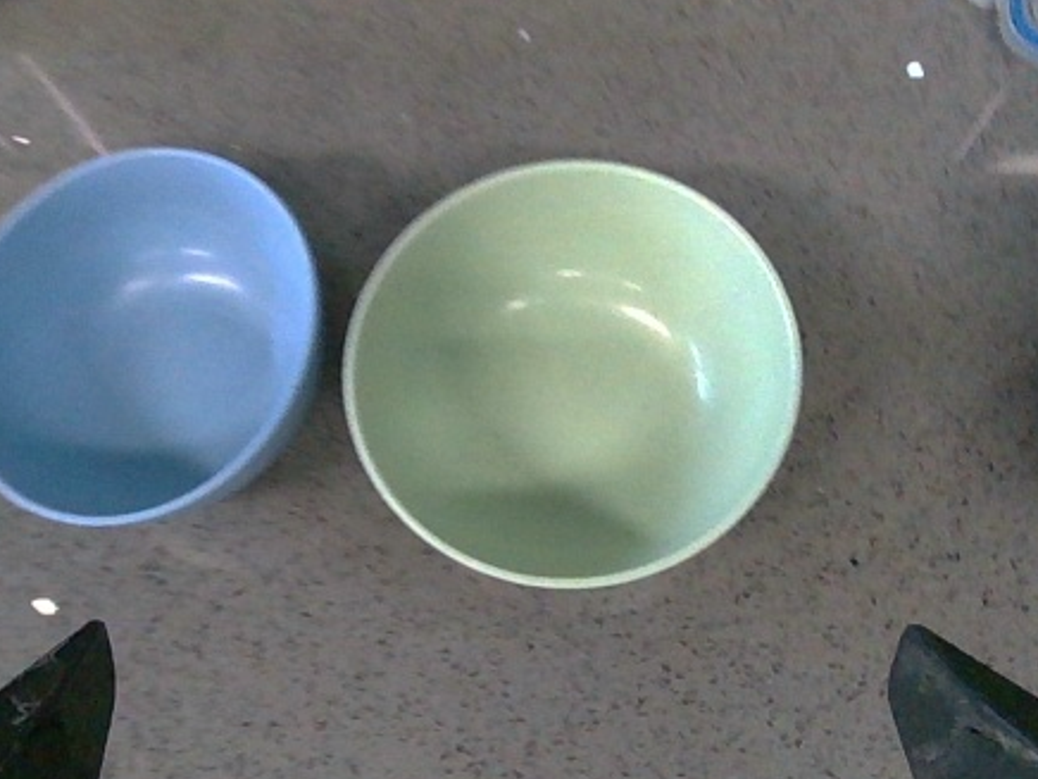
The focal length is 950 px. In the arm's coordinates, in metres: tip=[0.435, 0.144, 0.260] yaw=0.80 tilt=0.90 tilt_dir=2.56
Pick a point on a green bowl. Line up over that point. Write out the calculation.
Green bowl: pixel (572, 370)
Going straight down, the gripper lands at: (583, 738)
Error right in the picture ≈ 0.004 m
Error up in the picture ≈ 0.121 m
Picture right, in the arm's axes = (cos(yaw), sin(yaw)) = (cos(0.80), sin(0.80)) = (0.697, 0.717)
Picture up, in the arm's axes = (-sin(yaw), cos(yaw)) = (-0.717, 0.697)
Move = error right × picture right + error up × picture up = 0.004 × (0.697, 0.717) + 0.121 × (-0.717, 0.697) = (-0.084, 0.087) m
Target = tip + move = (0.435, 0.144) + (-0.084, 0.087) = (0.351, 0.231) m
Distance to move = √((-0.084)² + 0.087²) = 0.121 m
Lined up to begin with (within 0.02 m)? 0.121 ≥ 0.02, so no
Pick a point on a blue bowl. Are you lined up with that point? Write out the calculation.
Blue bowl: pixel (129, 332)
Going straight down, the gripper lands at: (583, 738)
Error right in the picture ≈ -0.161 m
Error up in the picture ≈ 0.145 m
Picture right, in the arm's axes = (cos(yaw), sin(yaw)) = (cos(0.80), sin(0.80)) = (0.697, 0.717)
Picture up, in the arm's axes = (-sin(yaw), cos(yaw)) = (-0.717, 0.697)
Move = error right × picture right + error up × picture up = -0.161 × (0.697, 0.717) + 0.145 × (-0.717, 0.697) = (-0.216, -0.014) m
Target = tip + move = (0.435, 0.144) + (-0.216, -0.014) = (0.219, 0.130) m
Distance to move = √((-0.216)² + (-0.014)²) = 0.216 m
Lined up (within 0.02 m)? 0.216 ≥ 0.02, so no
